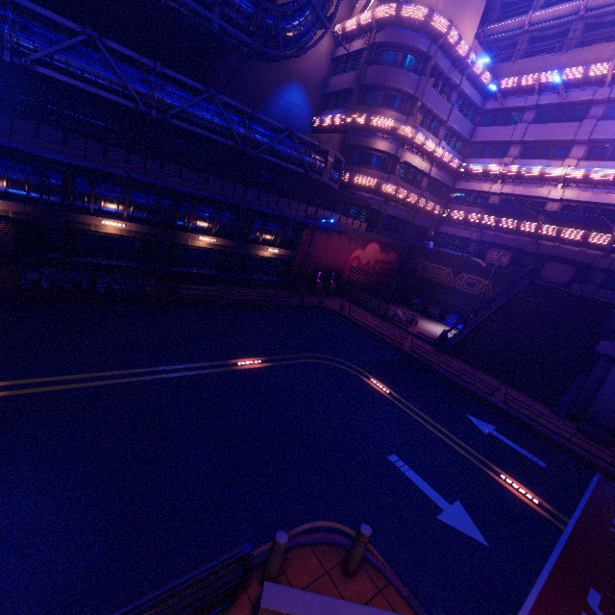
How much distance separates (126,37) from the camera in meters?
30.0

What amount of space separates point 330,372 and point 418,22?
28.1 m

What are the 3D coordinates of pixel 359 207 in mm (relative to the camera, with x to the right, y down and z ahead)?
(4801, -9205, 28188)

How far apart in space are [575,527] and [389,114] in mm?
27951

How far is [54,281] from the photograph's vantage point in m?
13.2

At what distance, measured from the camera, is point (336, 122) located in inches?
1102

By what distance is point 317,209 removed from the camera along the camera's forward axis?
2402cm

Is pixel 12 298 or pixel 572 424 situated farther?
pixel 572 424

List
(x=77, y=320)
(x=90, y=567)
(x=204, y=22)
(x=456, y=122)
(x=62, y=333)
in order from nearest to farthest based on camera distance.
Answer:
(x=90, y=567) < (x=62, y=333) < (x=77, y=320) < (x=204, y=22) < (x=456, y=122)

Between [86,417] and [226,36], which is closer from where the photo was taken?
[86,417]

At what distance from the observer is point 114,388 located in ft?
29.4

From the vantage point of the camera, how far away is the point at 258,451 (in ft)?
26.6

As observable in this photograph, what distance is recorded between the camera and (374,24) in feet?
82.6

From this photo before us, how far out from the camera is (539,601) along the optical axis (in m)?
6.26

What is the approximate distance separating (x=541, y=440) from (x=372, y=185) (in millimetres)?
21865

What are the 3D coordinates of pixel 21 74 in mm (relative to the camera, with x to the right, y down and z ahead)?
(-11962, -9751, 12867)

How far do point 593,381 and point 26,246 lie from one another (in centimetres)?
2816

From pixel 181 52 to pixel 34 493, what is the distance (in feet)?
132

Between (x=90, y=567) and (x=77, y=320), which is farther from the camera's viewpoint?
(x=77, y=320)

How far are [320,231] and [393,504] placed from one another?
20353 mm

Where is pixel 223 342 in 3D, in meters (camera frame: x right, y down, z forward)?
(-3.69, 1.54, 13.49)

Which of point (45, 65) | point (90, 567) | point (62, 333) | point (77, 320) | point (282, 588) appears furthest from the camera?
point (45, 65)

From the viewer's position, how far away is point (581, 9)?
3062cm
